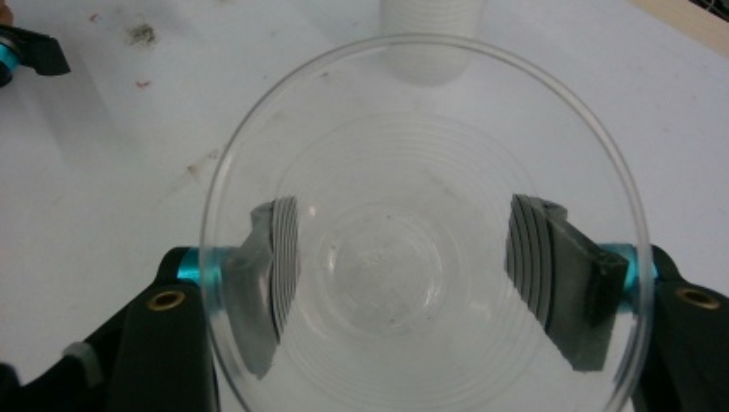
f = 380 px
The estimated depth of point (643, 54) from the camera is 11.2 in.
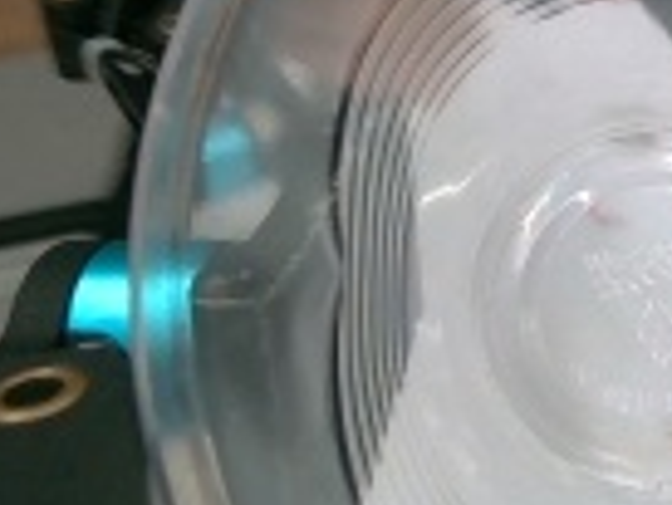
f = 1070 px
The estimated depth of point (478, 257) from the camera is 4.7 in.
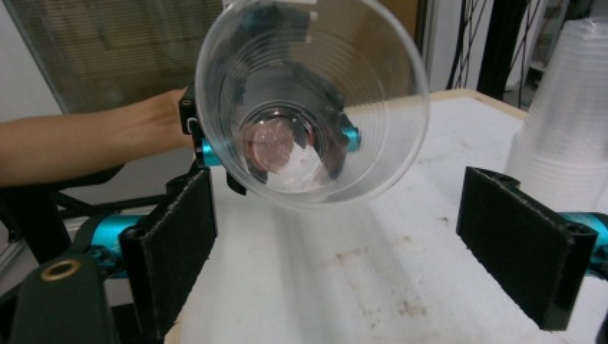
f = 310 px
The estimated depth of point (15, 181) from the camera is 15.2 in.
